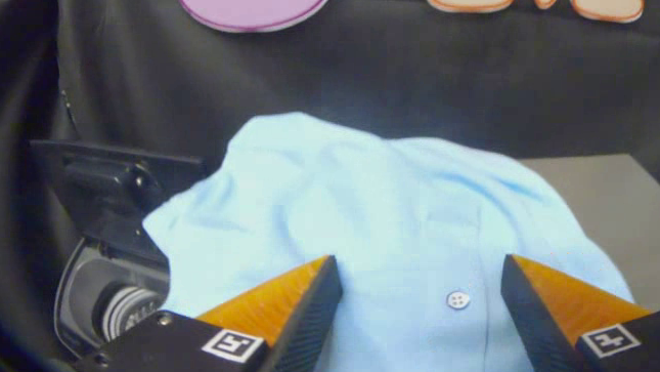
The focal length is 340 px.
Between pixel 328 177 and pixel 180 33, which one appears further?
pixel 180 33

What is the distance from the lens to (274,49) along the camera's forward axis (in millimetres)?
436

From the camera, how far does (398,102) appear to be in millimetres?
456

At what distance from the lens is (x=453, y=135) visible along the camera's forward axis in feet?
1.576

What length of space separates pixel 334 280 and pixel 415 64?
1.202 feet

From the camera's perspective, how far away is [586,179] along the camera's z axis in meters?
0.222

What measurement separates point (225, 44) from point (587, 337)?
1.736 feet

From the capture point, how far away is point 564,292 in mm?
98

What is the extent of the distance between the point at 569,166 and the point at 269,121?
0.879ft

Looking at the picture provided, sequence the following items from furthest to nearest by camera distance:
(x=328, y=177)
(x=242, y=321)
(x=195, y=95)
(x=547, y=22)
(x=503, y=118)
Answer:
(x=195, y=95) → (x=503, y=118) → (x=547, y=22) → (x=328, y=177) → (x=242, y=321)

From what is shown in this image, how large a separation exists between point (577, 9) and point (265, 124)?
0.430 m

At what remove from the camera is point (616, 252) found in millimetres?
157

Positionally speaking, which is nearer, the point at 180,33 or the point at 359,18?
the point at 359,18

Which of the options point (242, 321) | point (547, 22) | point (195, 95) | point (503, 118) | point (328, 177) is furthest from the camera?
point (195, 95)

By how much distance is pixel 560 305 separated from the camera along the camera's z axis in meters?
0.091

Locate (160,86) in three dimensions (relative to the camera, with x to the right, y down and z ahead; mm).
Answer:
(-312, -174, 515)

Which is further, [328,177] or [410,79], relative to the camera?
[410,79]

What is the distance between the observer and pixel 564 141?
459 millimetres

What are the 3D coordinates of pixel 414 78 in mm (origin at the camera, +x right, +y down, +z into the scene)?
(112, -167, 423)

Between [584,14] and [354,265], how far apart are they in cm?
46.6

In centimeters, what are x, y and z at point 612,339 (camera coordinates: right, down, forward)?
(6.9, 5.5, 5.8)

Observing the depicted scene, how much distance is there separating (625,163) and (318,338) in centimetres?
31.3

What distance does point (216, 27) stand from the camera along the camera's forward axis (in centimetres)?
42.8
